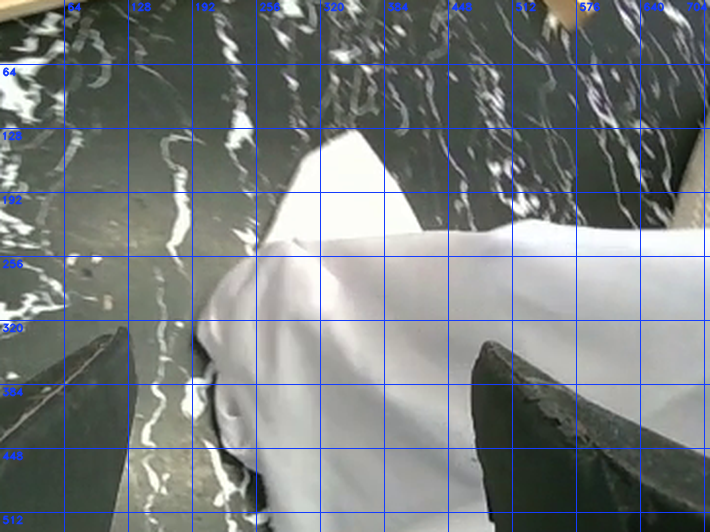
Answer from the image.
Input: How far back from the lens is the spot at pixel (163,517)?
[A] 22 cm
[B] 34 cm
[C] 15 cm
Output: [B]
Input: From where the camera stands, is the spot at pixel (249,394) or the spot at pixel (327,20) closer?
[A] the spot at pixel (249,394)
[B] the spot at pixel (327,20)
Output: [A]
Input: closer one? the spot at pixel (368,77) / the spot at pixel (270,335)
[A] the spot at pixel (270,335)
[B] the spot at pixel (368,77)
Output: [A]
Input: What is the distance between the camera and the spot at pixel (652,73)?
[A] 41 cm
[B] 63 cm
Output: [B]
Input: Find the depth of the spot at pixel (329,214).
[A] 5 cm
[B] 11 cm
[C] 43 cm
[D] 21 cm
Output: [C]
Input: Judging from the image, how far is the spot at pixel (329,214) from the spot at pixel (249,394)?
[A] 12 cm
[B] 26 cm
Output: [A]
